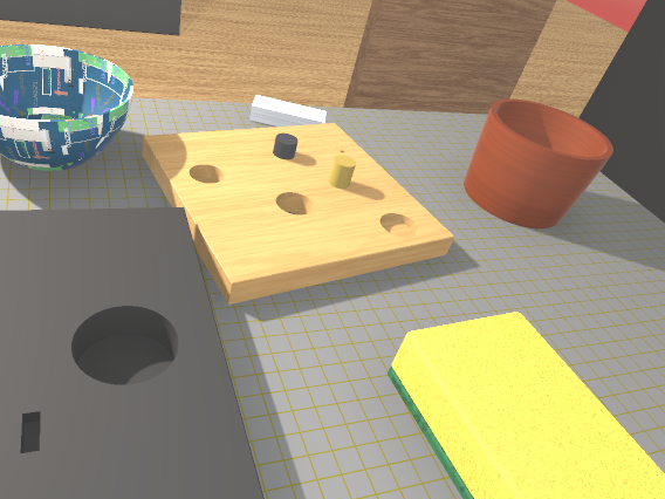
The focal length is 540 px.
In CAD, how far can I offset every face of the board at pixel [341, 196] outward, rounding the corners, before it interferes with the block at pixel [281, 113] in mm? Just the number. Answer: 5
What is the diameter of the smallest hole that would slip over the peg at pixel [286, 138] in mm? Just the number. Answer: 16
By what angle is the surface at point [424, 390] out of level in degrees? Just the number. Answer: 90
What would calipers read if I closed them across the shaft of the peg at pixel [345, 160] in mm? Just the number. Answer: 16
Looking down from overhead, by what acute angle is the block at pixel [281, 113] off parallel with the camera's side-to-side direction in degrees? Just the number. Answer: 3
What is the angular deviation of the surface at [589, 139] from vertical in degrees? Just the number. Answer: 3
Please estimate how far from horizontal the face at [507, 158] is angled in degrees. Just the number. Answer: 86
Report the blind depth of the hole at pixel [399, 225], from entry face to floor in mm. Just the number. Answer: 6
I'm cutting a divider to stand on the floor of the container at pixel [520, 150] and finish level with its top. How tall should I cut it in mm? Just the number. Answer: 62
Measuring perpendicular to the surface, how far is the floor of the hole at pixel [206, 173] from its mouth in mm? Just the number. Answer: 10
